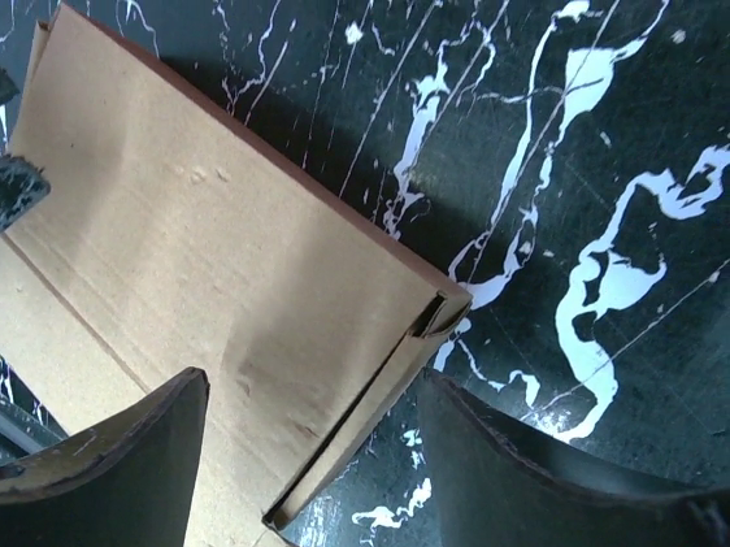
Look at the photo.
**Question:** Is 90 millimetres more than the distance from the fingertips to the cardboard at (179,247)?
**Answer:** yep

